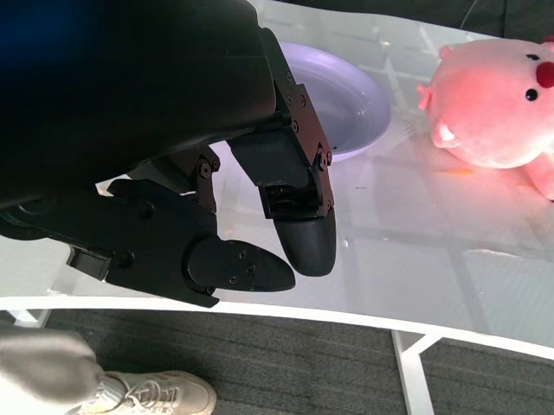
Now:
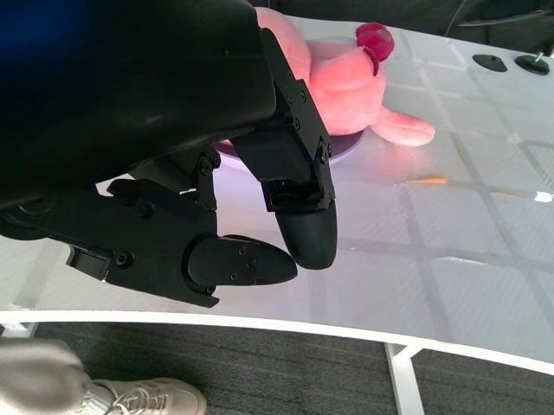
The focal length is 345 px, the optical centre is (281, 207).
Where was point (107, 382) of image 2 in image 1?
[119, 374]
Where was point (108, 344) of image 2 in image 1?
[118, 336]
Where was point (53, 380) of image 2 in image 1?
[67, 371]
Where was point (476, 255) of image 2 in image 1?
[507, 247]
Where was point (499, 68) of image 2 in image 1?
hidden
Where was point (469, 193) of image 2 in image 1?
[496, 185]
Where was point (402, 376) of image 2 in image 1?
[411, 372]
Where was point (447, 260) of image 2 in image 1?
[479, 252]
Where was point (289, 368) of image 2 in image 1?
[298, 363]
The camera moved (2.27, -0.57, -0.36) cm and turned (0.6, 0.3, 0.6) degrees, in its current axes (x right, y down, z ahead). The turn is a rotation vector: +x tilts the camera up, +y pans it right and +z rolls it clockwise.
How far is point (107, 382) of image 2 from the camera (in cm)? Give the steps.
In image 1: (119, 374)
Lens distortion: small
Corrected for the turn = (119, 374) rotated by (-0.6, -0.3, -0.6) degrees = (118, 381)
Parallax in x = 118 - 107 = 11 px
Pixels from centre = 118 - 281 = -163 px
Depth = (focal length · move right - pixels from centre · move ahead) / parallax = (345 · 2.27 - (-163) · (-0.36)) / 11 = (783.15 - 58.68) / 11 = 724.47 / 11 = 65.9 cm
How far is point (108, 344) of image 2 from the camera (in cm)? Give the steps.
In image 1: (118, 336)
Lens distortion: small
Corrected for the turn = (118, 336) rotated by (-0.6, -0.3, -0.6) degrees = (117, 342)
Parallax in x = 117 - 108 = 9 px, too small to triangulate
Depth by eye ≈ 81.8 cm
